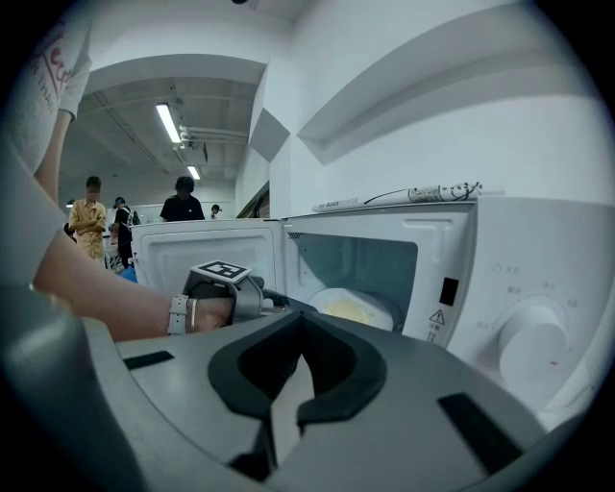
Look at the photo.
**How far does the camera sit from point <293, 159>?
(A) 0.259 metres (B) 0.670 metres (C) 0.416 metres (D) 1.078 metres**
B

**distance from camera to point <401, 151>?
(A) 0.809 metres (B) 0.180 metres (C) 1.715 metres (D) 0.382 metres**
D

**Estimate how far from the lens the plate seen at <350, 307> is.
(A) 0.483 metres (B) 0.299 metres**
B

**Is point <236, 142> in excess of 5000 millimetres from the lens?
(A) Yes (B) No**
B

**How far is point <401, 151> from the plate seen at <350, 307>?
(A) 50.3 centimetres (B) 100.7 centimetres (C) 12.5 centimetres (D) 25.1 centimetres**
A

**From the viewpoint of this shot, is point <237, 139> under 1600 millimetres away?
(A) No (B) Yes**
A

